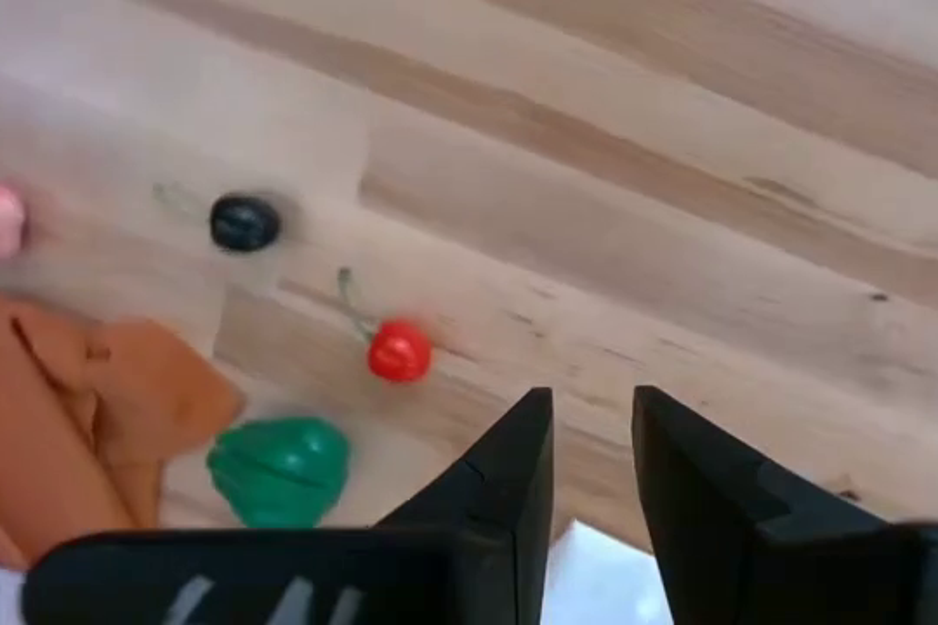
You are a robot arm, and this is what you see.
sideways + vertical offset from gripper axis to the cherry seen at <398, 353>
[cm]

7 centimeters to the left and 4 centimeters down

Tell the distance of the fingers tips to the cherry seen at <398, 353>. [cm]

About 14 centimeters

